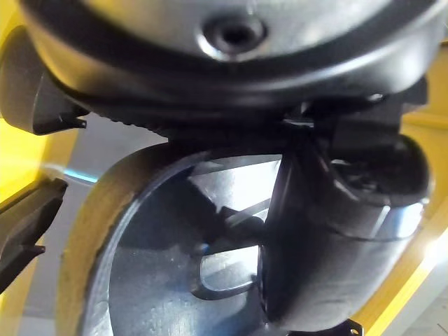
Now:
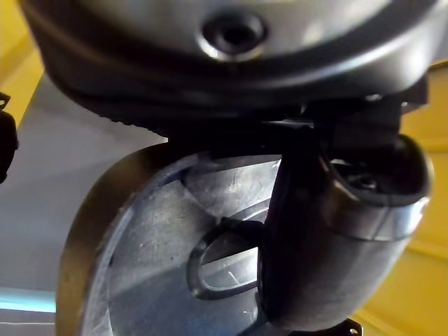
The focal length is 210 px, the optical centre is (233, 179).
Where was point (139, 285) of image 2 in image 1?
moved
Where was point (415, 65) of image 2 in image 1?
on the gripper
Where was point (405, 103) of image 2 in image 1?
on the gripper
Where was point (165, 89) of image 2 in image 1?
on the gripper
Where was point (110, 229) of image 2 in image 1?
on the gripper
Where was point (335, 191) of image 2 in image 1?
on the gripper
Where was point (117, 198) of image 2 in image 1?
on the gripper
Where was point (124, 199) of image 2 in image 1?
on the gripper
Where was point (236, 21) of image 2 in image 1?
on the gripper
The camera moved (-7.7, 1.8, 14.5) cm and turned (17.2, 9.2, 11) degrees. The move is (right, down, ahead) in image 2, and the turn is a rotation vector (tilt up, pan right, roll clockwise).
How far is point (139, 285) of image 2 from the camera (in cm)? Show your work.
Same point in image 1: it moved, so can't triangulate
Estimated depth: about 8.4 cm
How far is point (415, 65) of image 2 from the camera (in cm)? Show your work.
Same point in image 1: it moves with the camera, so can't triangulate
Estimated depth: about 4.4 cm
